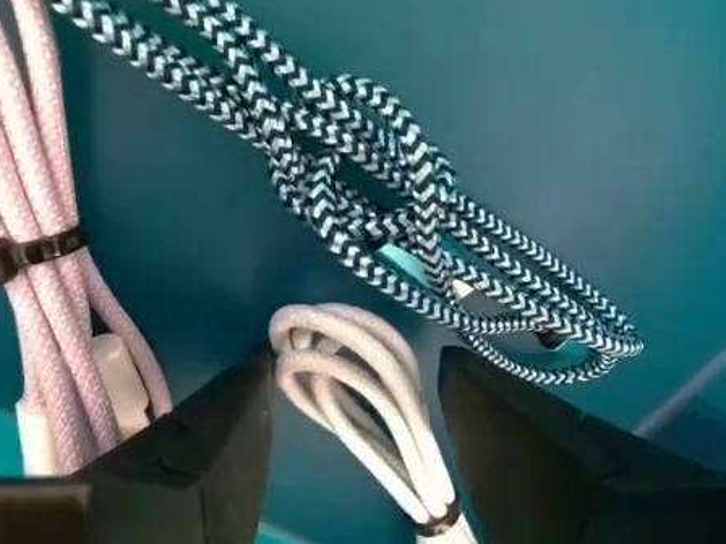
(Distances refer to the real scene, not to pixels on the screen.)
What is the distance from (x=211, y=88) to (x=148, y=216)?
2.7 centimetres

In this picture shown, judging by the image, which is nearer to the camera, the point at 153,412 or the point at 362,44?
the point at 362,44

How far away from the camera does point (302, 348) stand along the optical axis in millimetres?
108

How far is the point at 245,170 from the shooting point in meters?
0.094

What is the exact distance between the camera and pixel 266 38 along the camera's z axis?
0.255 ft

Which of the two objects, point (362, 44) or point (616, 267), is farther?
point (616, 267)

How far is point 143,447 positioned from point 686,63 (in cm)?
11.1

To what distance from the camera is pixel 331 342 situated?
0.109 m

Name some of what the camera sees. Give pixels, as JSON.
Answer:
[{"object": "black-and-white braided cable", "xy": [407, 203]}]

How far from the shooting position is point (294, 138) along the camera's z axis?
8.8 centimetres

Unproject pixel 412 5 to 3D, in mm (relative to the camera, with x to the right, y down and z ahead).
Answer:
(8, -42, 84)

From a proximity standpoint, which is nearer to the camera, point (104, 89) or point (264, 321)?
point (104, 89)

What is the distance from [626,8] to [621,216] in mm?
38

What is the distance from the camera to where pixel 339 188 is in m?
0.095

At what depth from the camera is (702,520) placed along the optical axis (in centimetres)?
4.7

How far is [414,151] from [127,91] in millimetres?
50

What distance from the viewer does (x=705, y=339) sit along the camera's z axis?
0.131 metres

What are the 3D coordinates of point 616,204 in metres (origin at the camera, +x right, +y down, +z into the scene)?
(0.050, -0.013, 0.109)
